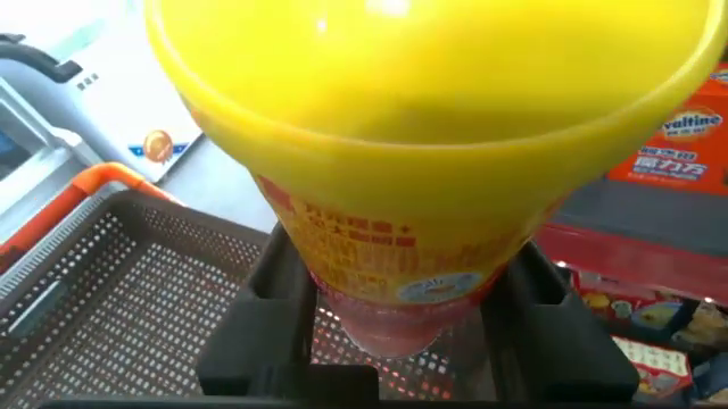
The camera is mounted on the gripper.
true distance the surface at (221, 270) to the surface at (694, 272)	519 mm
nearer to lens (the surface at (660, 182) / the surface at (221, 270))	the surface at (660, 182)
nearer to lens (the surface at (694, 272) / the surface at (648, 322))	the surface at (694, 272)
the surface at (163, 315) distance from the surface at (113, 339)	66 mm
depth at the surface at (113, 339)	483 mm
